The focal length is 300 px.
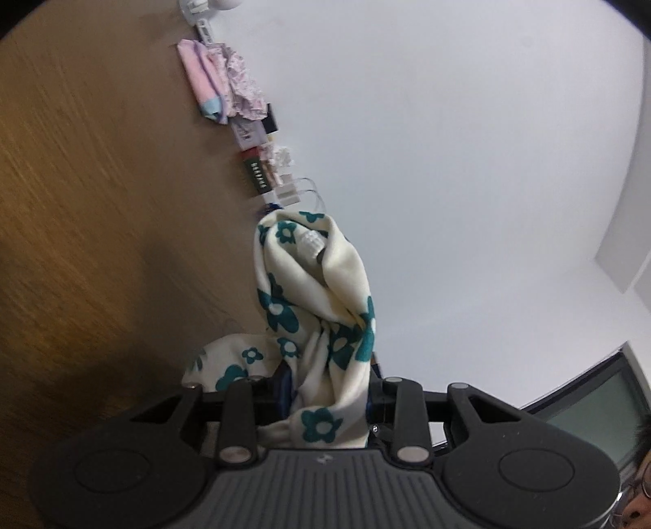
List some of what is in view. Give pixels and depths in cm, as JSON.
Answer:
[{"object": "worktop", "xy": [102, 244], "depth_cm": 14.2}, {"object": "floral cloth", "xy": [313, 301], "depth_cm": 11.9}]

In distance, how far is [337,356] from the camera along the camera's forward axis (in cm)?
11.7

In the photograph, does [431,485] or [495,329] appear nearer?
[431,485]

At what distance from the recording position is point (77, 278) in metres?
0.116

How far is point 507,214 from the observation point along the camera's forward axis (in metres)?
0.965

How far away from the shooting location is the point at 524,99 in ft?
2.068

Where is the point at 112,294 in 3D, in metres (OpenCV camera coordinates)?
(-0.123, 0.001, 0.143)

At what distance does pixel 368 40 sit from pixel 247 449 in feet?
2.584

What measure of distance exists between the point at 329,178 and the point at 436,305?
2.584 ft

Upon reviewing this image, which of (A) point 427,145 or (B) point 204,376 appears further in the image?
(A) point 427,145

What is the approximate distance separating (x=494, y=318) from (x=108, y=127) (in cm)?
146.8

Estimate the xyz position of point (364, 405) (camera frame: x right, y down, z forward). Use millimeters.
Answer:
(15, 41, 103)

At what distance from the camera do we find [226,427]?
0.069 metres

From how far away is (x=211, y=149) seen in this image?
399 mm

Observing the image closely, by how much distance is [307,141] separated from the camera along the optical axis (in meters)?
0.704

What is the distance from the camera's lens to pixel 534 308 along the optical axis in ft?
3.942

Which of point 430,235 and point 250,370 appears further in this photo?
point 430,235

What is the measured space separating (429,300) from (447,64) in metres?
0.941
